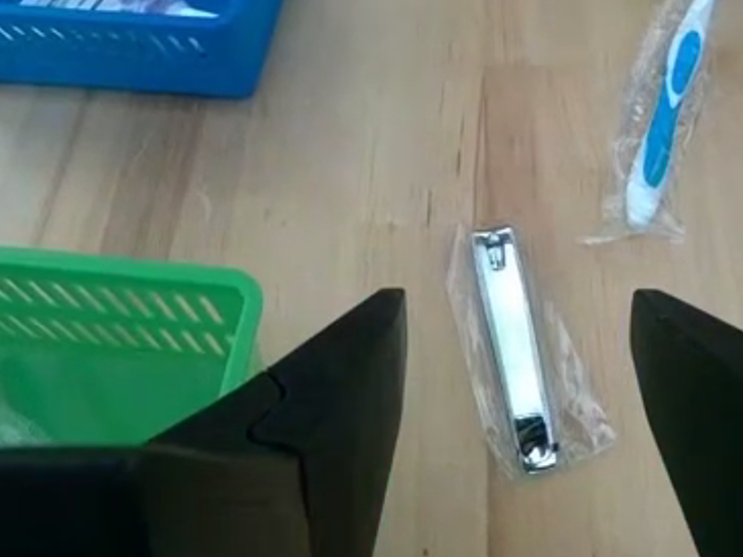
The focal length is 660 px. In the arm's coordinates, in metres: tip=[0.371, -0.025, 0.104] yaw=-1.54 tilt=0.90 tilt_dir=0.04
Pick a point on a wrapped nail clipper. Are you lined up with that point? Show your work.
Wrapped nail clipper: at (511, 370)
Spot straight below the gripper: (504, 456)
Gap right in the picture ≈ 0.003 m
Gap up in the picture ≈ 0.025 m
Picture right, in the arm's axes = (cos(yaw), sin(yaw)) = (cos(-1.54), sin(-1.54)) = (0.031, -1.000)
Picture up, in the arm's axes = (-sin(yaw), cos(yaw)) = (1.000, 0.031)
Move = gap right × picture right + gap up × picture up = 0.003 × (0.031, -1.000) + 0.025 × (1.000, 0.031) = (0.025, -0.002) m
New position = tip + move = (0.371, -0.025) + (0.025, -0.002) = (0.396, -0.027) m
Distance to move = √(0.025² + (-0.002)²) = 0.025 m
Lined up (within 0.02 m)? 0.025 ≥ 0.02, so no
